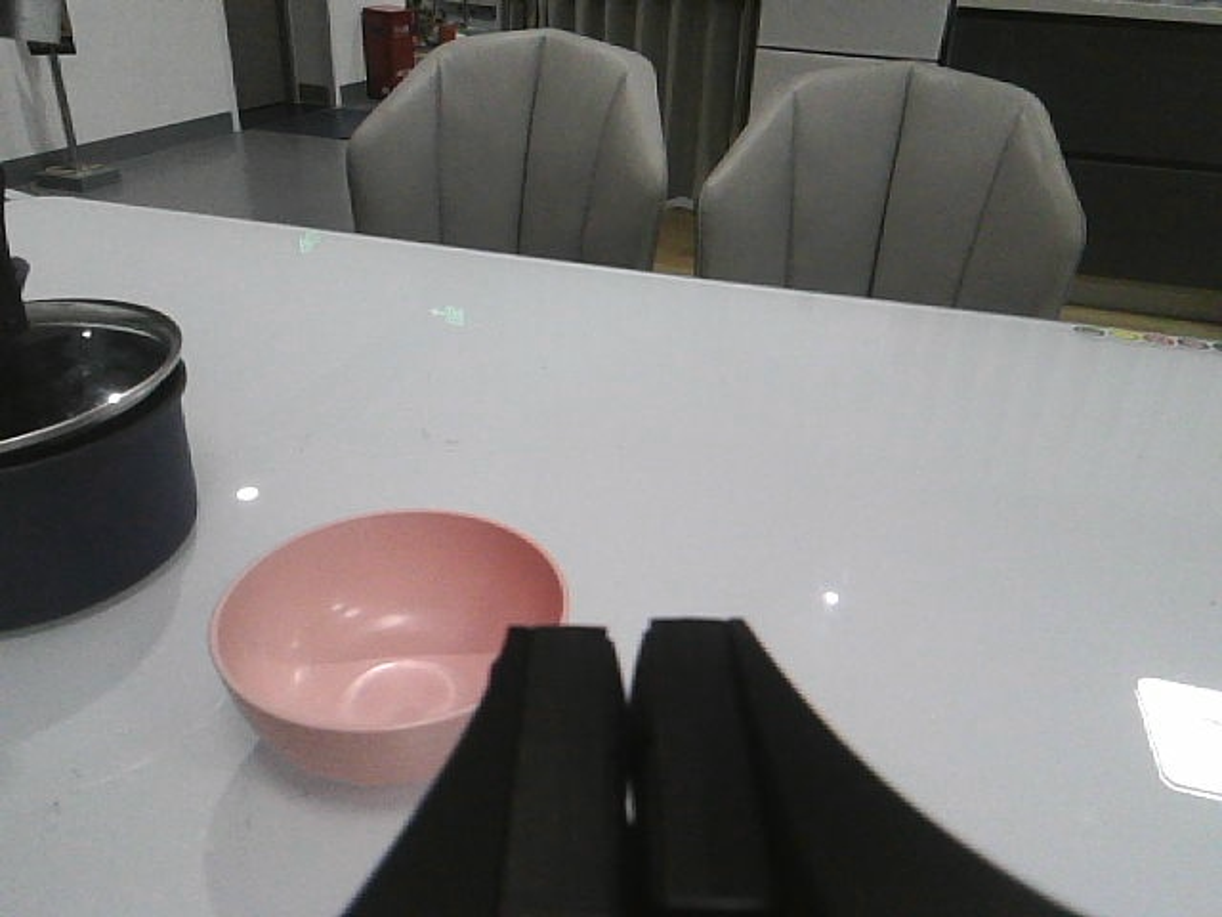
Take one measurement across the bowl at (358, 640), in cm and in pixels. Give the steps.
Physical size: about 13.0 cm
Edge pixels: (278, 748), (469, 517)
Size in the image = sqrt((469 - 278)^2 + (748 - 517)^2) = 300 px
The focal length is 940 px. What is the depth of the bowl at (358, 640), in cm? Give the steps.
Distance from the camera = focal length * physical size / size in the image = 940 * 13.0 / 300 = 40.7 cm
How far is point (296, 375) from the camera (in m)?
0.688
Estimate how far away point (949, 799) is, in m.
0.373
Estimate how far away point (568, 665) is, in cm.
10.0
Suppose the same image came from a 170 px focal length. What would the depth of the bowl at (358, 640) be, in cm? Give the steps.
Distance from the camera = focal length * physical size / size in the image = 170 * 13.0 / 300 = 7.4 cm
